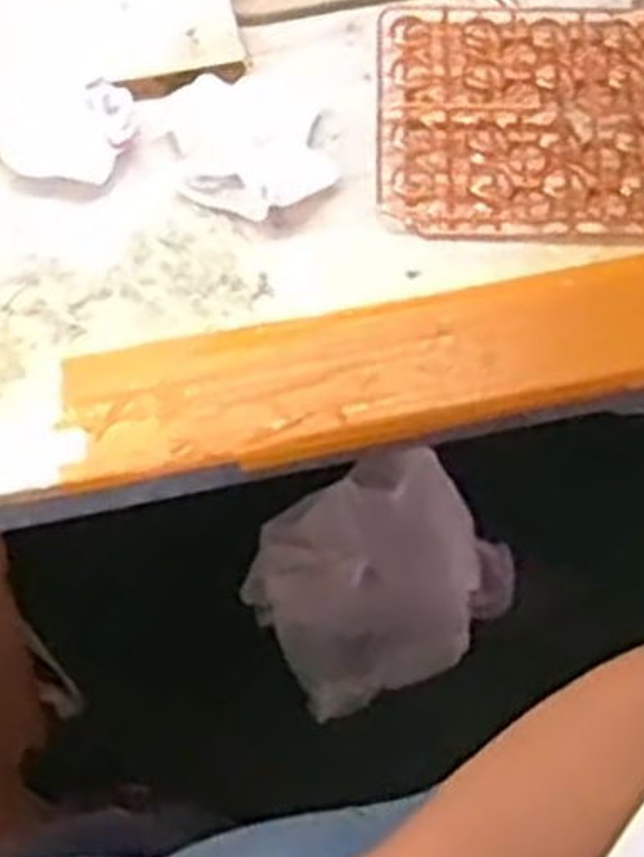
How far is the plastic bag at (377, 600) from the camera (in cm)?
124.1
